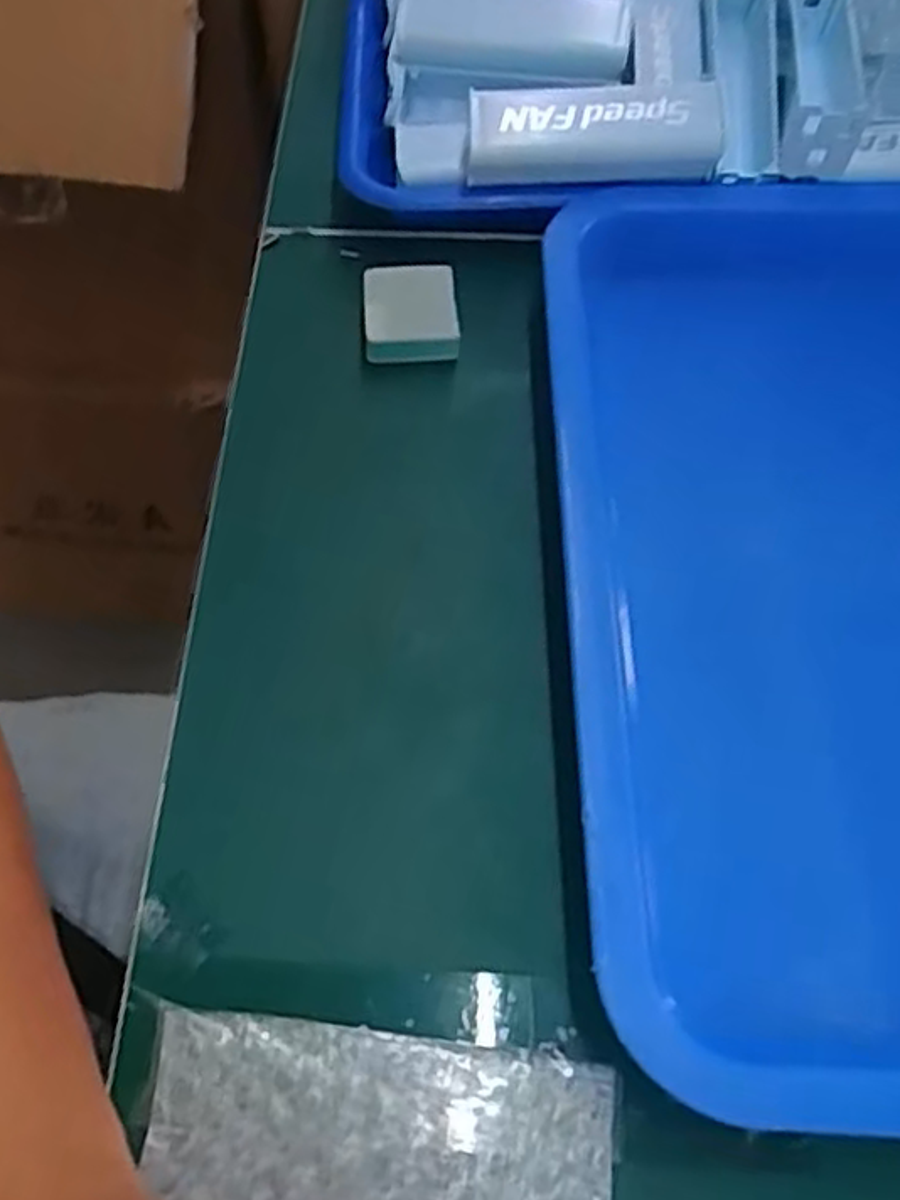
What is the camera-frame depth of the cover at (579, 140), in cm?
40.5
